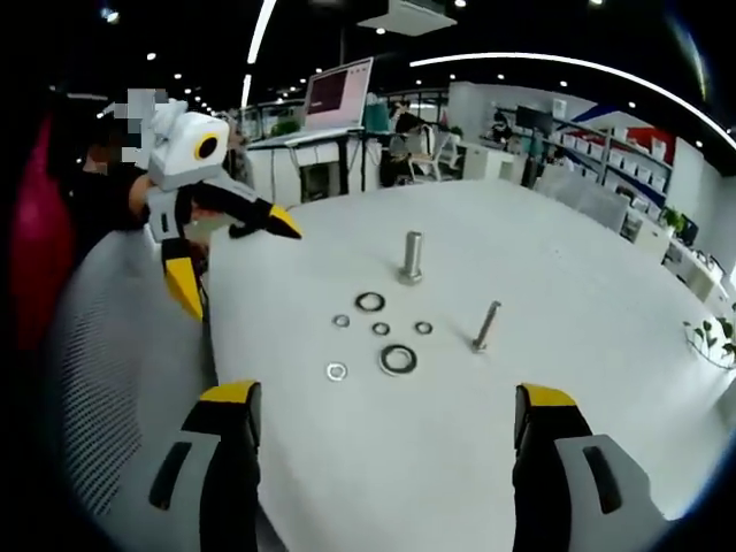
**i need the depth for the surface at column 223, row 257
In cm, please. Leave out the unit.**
36.0

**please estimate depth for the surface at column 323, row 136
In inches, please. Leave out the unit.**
22.1

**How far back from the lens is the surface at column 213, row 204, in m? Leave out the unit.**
0.202

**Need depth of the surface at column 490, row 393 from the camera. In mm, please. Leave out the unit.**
184

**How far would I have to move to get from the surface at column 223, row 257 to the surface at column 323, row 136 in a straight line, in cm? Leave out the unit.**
41.6

